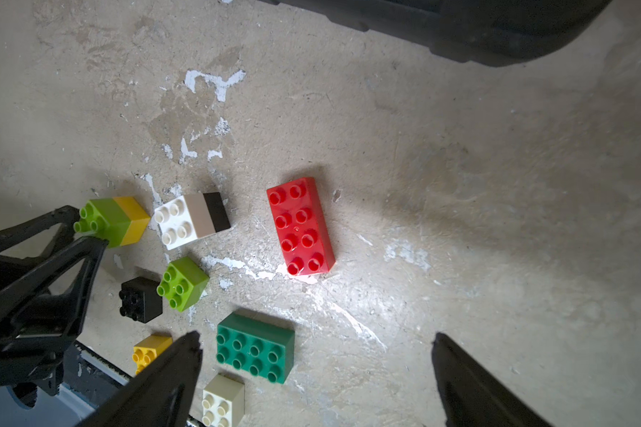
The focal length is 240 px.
<question>In a mirrored, selfie-style preview of this shot, which way from the yellow brick at (x=138, y=217) is the long red studded plastic brick at (x=294, y=199): left or right?</question>
<answer>left</answer>
<question>If the gripper moved sideways into the dark green brick at (x=253, y=345), which side of the gripper, right or left, would lead into the contact, as the camera sees it?</question>
<answer>left</answer>
<question>Rotate this image 180 degrees: would the dark green brick at (x=253, y=345) then appear lower than the long red studded plastic brick at (x=294, y=199)?</question>
<answer>no</answer>
<question>Discarding the one that sits lower in the picture, which of the long red studded plastic brick at (x=294, y=199) or the dark green brick at (x=253, y=345) is kept?</question>
<answer>the long red studded plastic brick</answer>
<question>Which way could the dark green brick at (x=253, y=345) slide in the image and risk hitting the yellow brick at (x=138, y=217), left or right?</question>
<answer>left</answer>
